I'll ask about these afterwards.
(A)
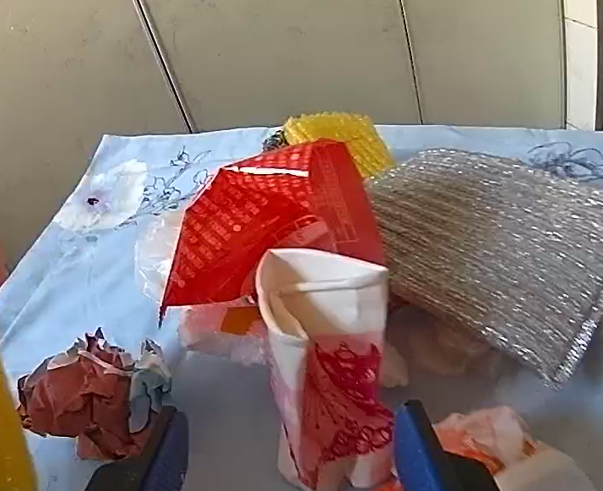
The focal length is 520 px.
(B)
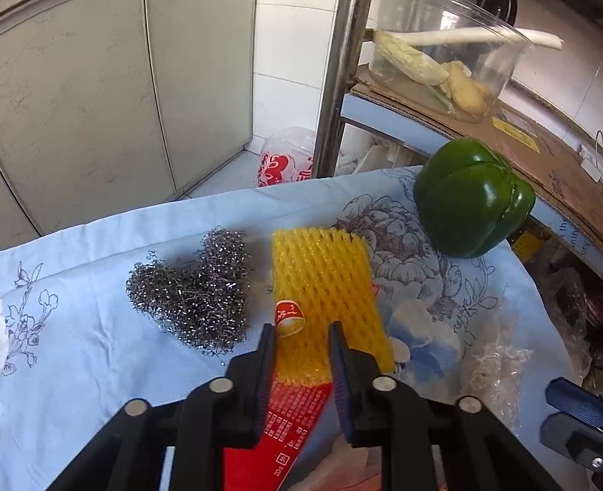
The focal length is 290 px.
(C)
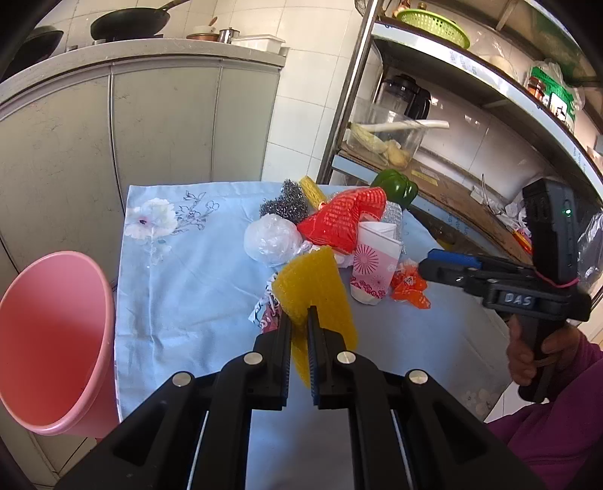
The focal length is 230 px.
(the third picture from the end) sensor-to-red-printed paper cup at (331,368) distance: 16.9 centimetres.
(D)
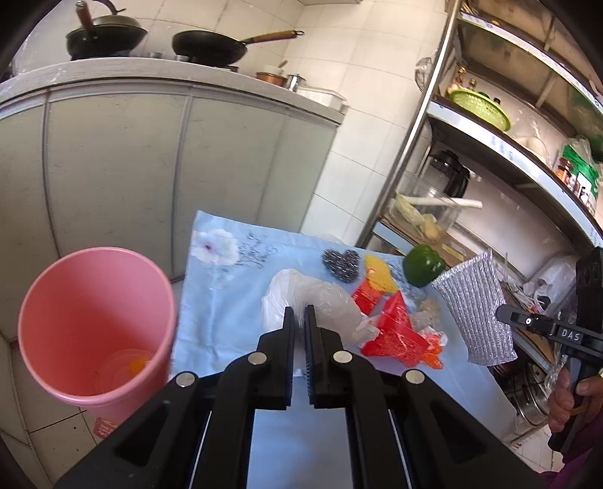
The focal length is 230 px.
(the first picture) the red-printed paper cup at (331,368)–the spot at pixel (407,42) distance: 78.2 centimetres.
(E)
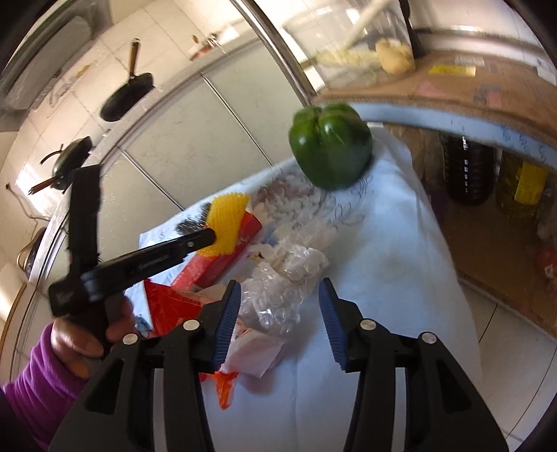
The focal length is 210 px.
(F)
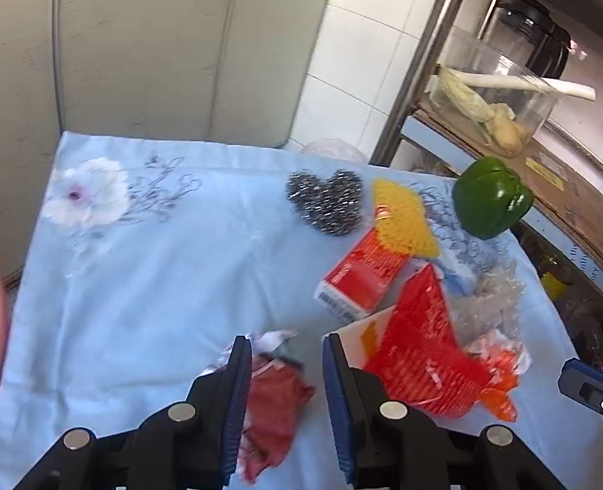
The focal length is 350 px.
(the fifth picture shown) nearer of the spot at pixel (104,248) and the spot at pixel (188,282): The spot at pixel (188,282).
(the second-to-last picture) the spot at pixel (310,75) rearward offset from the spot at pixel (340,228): 14.4 centimetres.
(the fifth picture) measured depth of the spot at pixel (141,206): 66.6 centimetres.
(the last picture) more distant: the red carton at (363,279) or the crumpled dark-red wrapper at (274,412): The red carton.
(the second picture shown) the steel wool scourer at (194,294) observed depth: 13.3 centimetres.
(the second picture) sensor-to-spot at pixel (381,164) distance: 49.4 centimetres.
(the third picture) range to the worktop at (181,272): 22.5 centimetres.
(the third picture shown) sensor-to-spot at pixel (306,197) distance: 29.9 centimetres.
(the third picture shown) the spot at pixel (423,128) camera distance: 49.9 centimetres.
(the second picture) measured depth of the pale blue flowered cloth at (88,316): 14.1 centimetres.
